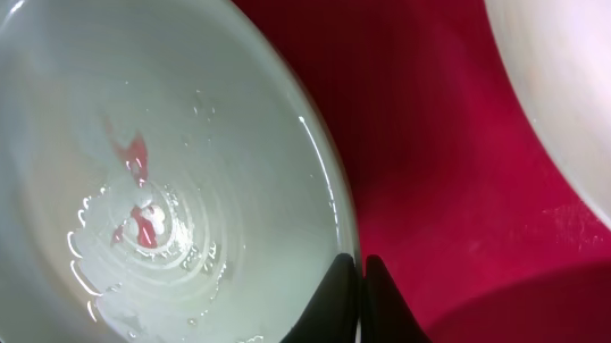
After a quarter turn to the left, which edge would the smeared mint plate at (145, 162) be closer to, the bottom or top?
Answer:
bottom
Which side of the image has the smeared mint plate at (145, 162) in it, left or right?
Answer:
left
